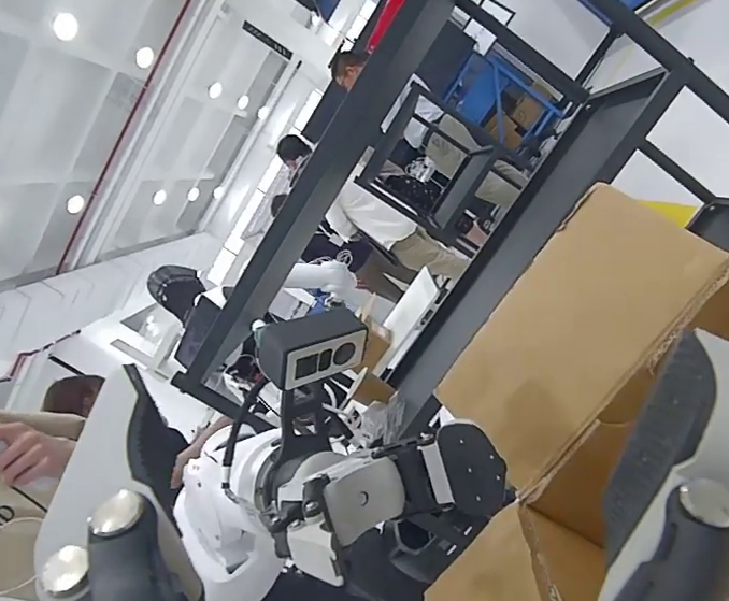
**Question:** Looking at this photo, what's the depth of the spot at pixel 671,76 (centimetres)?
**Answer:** 63.6 centimetres

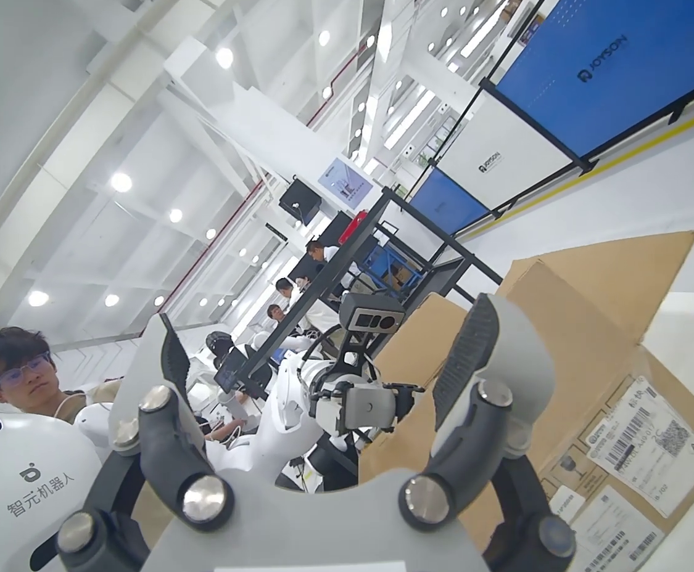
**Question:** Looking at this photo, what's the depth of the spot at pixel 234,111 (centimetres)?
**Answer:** 331.0 centimetres

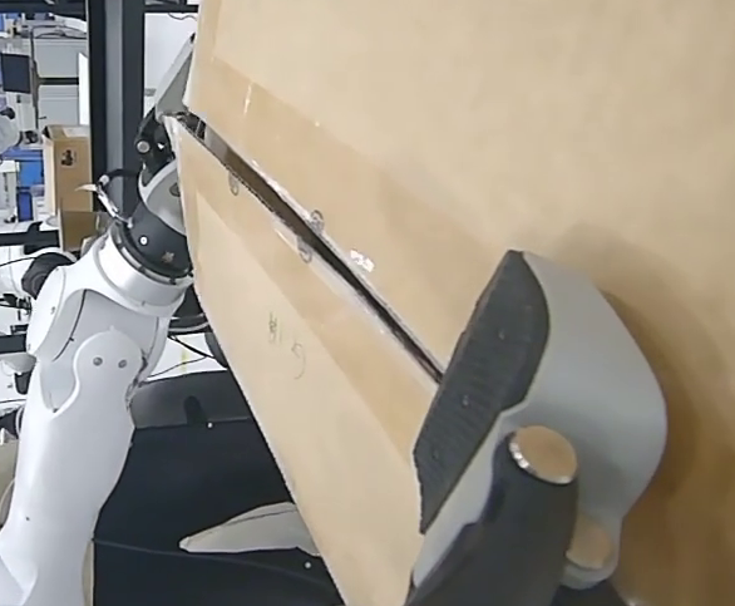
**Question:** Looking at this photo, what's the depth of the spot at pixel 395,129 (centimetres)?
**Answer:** 14.9 centimetres

